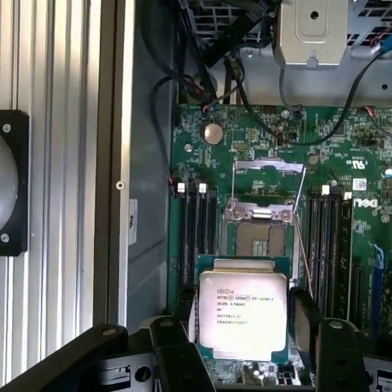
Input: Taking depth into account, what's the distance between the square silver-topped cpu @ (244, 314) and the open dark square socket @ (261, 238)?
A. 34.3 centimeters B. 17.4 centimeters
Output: B
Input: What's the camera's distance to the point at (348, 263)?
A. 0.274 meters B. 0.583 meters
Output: A
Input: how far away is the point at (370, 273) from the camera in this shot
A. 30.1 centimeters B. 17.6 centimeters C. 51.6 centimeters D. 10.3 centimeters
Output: A
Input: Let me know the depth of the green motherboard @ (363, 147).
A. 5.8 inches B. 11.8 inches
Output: B
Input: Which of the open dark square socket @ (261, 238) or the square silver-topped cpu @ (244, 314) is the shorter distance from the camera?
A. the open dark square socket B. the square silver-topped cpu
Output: B
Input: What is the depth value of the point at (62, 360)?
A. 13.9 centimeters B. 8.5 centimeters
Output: B
